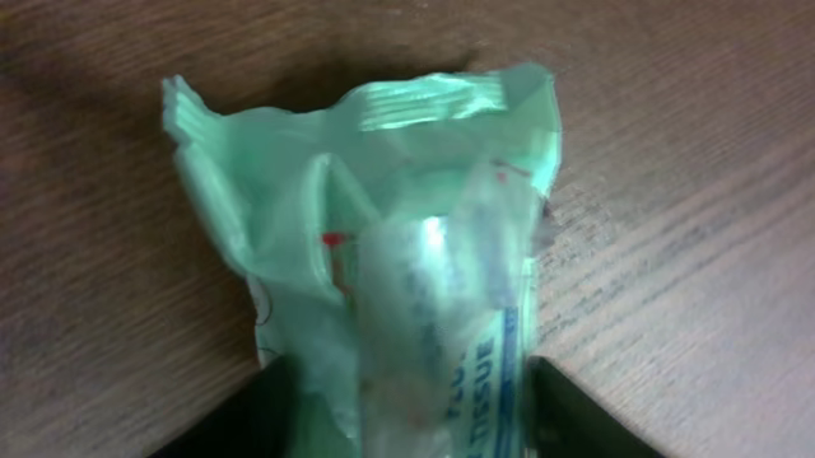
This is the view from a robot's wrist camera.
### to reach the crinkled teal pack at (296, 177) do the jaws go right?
No.

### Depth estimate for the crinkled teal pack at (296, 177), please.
7.4 cm.

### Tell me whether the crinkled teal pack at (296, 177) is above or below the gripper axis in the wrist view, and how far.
Up 4.8 cm.

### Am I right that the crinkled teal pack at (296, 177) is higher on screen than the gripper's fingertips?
Yes.

